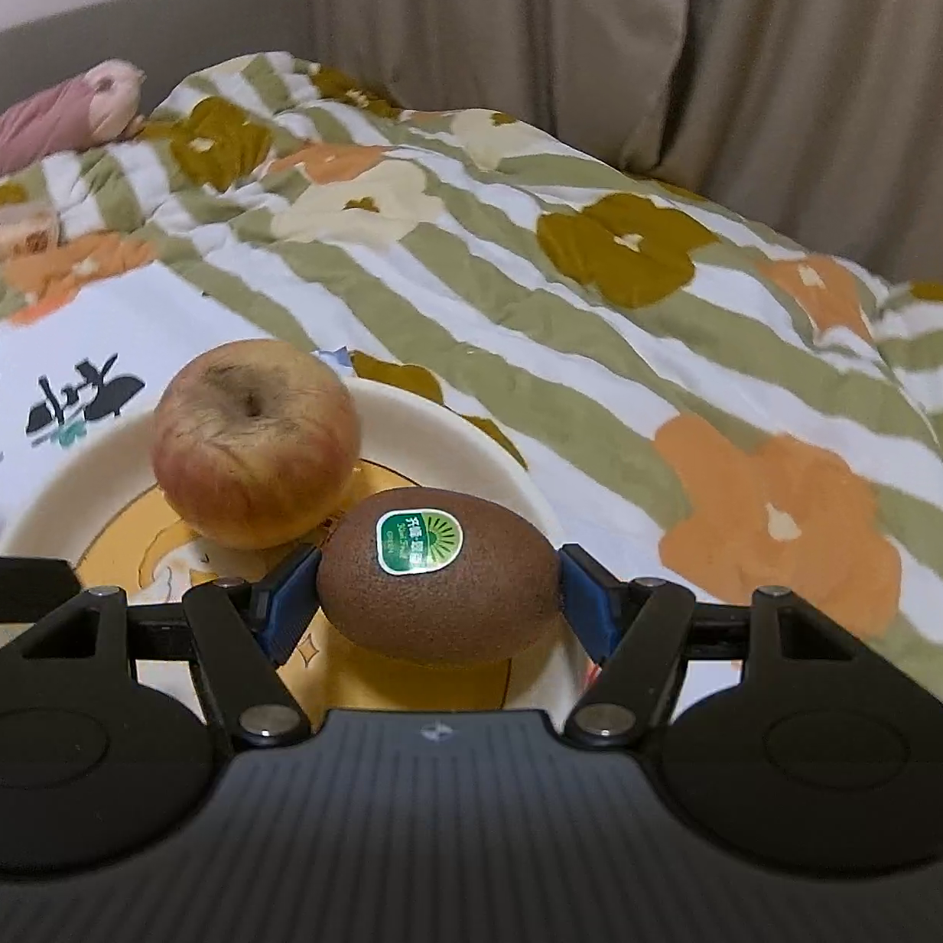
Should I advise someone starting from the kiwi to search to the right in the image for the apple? no
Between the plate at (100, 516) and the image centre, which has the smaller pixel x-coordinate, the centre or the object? the object
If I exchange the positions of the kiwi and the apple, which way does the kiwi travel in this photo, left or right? left
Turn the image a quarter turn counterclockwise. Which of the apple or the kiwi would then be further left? the apple
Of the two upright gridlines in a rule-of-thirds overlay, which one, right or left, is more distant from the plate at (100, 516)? right
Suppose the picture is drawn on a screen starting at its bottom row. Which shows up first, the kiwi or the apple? the kiwi
